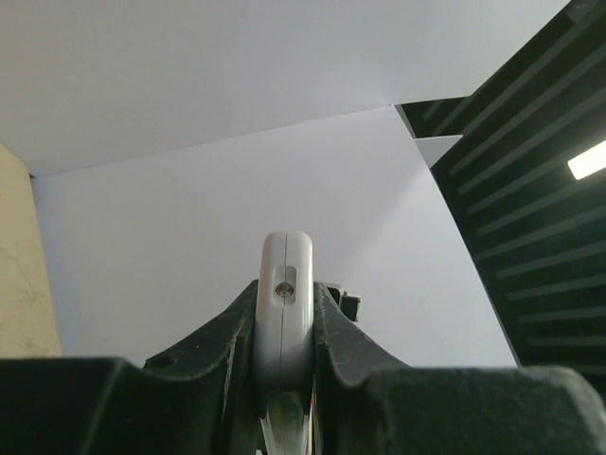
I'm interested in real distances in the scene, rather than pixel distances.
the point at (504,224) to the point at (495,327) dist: 1838 millimeters
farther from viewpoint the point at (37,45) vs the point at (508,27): the point at (508,27)
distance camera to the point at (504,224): 2494 millimeters
